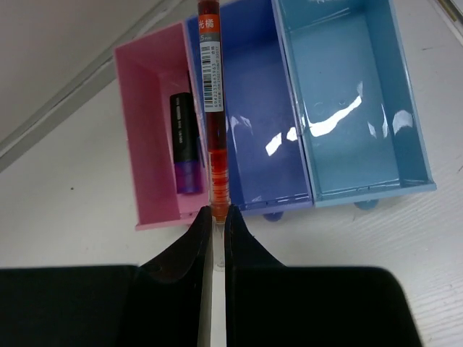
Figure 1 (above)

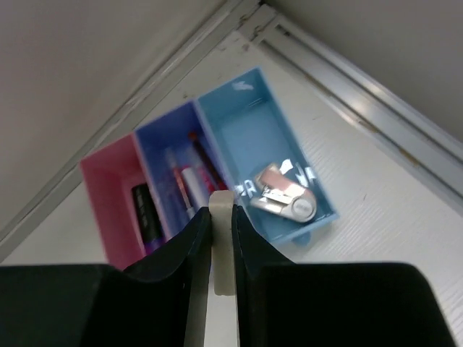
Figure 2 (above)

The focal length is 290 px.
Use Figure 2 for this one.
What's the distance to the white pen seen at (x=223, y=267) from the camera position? It's 5.2 inches away.
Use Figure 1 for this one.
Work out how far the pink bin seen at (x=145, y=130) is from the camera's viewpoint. Around 10.7 inches.
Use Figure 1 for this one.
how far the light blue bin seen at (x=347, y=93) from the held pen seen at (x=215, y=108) About 7.1 inches, straight-line.
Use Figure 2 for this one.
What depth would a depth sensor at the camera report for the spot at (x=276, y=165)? Its depth is about 12.8 inches.
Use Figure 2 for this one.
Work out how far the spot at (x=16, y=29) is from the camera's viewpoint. The camera is 9.9 inches from the spot at (x=16, y=29).
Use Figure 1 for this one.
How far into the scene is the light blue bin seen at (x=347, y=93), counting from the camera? Roughly 10.0 inches from the viewpoint.
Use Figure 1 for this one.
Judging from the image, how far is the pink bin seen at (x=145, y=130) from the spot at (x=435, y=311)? 11.8 inches or so.
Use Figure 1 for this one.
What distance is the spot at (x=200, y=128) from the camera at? Its depth is about 8.8 inches.
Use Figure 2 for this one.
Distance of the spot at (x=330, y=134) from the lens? Roughly 12.8 inches from the viewpoint.
